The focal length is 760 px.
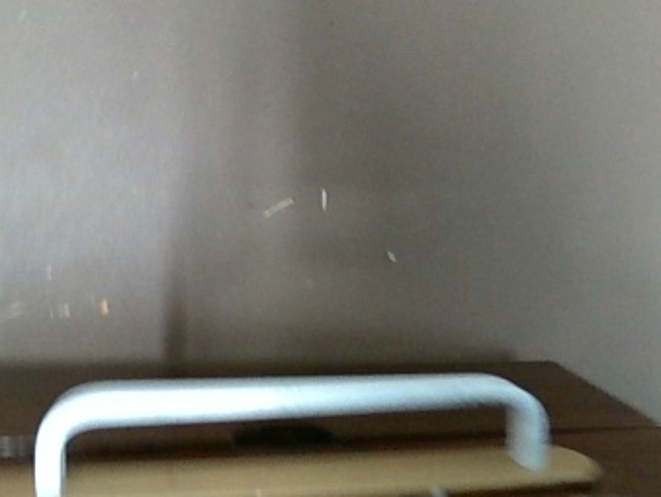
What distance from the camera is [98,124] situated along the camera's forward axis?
37.3 centimetres

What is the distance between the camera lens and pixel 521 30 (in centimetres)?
40.9

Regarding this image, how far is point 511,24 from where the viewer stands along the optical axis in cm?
40.8

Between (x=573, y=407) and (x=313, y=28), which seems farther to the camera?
(x=313, y=28)

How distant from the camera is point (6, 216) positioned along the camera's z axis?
36.9 centimetres

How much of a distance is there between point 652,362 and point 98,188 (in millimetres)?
329

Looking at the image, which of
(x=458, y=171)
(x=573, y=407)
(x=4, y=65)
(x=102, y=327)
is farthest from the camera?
(x=458, y=171)

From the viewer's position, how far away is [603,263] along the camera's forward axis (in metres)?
0.436

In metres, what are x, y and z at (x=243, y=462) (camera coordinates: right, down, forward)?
(-0.029, 0.072, 0.252)

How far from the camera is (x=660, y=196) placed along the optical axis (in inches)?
17.23

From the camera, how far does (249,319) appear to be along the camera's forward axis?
400 millimetres

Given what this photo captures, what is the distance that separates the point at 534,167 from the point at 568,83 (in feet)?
0.161

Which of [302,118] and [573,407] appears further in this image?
[302,118]

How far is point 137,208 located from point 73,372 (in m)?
0.091

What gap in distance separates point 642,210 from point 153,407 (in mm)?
315

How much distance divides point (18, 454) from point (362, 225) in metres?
0.207

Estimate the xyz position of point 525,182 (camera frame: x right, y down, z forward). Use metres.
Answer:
(0.107, -0.036, 0.421)

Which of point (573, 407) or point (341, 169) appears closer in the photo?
point (573, 407)

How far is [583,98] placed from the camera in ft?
1.383

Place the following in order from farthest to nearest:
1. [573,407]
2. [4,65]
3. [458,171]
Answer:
[458,171]
[4,65]
[573,407]

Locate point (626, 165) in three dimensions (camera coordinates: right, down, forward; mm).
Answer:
(167, -47, 431)

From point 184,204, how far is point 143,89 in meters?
0.061

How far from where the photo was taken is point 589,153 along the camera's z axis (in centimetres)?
42.6
